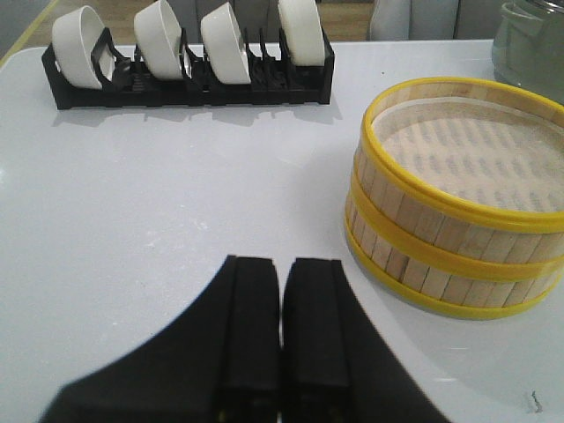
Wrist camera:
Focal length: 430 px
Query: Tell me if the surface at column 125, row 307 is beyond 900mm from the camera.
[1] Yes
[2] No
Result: [2]
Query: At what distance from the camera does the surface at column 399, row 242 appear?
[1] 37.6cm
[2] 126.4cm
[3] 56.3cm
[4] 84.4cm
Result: [1]
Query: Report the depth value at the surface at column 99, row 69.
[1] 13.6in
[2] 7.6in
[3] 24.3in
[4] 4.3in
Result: [3]
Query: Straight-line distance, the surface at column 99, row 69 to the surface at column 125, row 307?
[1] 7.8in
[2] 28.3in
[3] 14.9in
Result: [3]
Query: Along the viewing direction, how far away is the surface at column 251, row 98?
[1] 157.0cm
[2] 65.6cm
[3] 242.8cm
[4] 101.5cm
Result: [2]
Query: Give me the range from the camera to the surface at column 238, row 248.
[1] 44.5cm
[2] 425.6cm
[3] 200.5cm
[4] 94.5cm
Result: [1]
